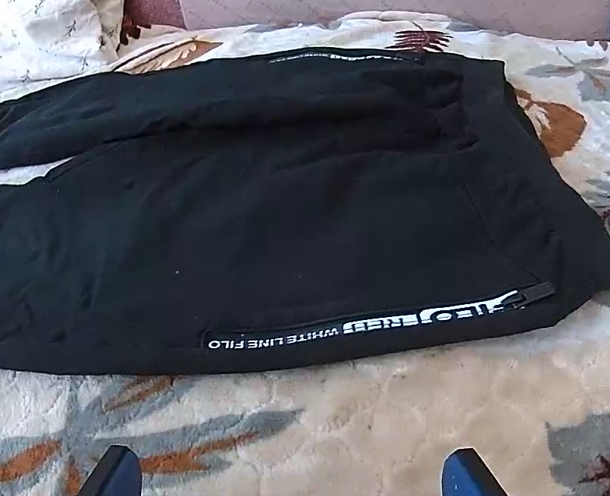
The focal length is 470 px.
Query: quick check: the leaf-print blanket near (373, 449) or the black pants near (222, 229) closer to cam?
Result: the leaf-print blanket
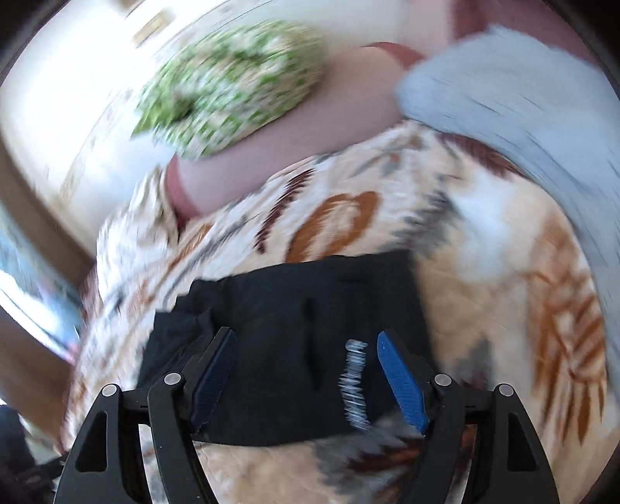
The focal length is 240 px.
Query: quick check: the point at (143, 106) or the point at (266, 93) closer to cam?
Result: the point at (266, 93)
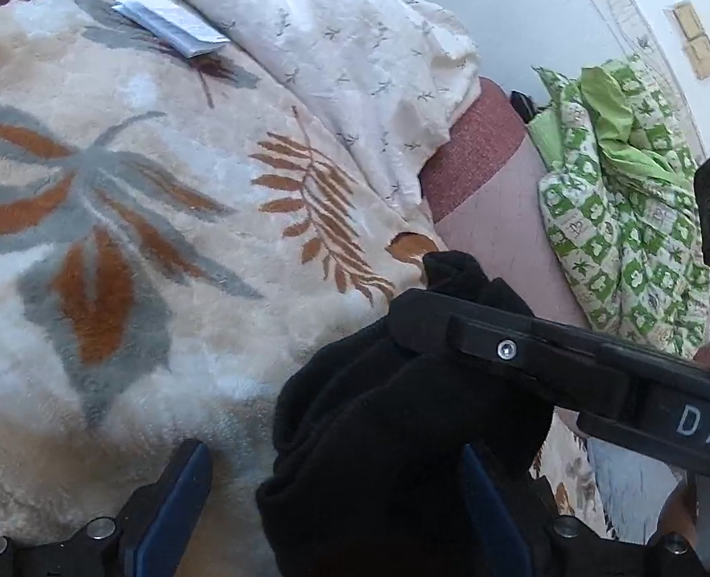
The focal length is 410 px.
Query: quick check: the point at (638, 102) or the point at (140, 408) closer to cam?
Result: the point at (140, 408)
